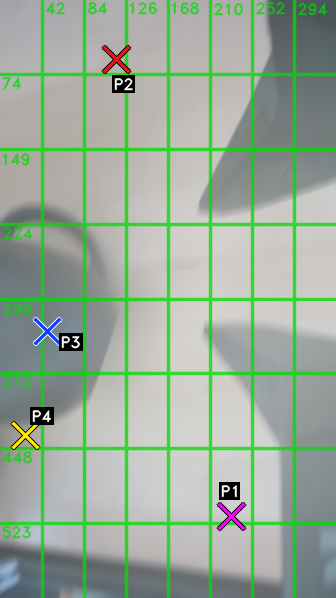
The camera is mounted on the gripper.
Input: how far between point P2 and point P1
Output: 13.1 inches
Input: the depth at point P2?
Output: 8.3 inches
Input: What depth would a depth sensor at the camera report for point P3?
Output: 5.7 inches
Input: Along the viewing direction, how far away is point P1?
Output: 8.5 inches
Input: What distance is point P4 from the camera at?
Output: 10.3 inches
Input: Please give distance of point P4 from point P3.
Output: 6.7 inches
